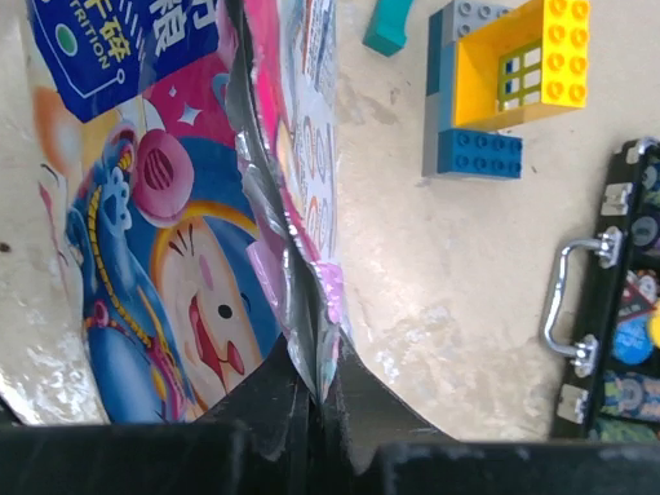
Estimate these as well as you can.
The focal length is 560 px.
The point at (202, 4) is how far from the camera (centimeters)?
about 14.8 centimeters
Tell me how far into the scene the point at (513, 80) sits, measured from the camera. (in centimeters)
about 35.8 centimeters
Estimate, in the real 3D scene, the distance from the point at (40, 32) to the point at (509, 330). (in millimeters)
about 410 millimeters
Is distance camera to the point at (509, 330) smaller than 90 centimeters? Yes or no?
yes
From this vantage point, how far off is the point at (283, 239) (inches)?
about 4.2 inches
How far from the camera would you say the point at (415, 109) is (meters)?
about 0.448 meters
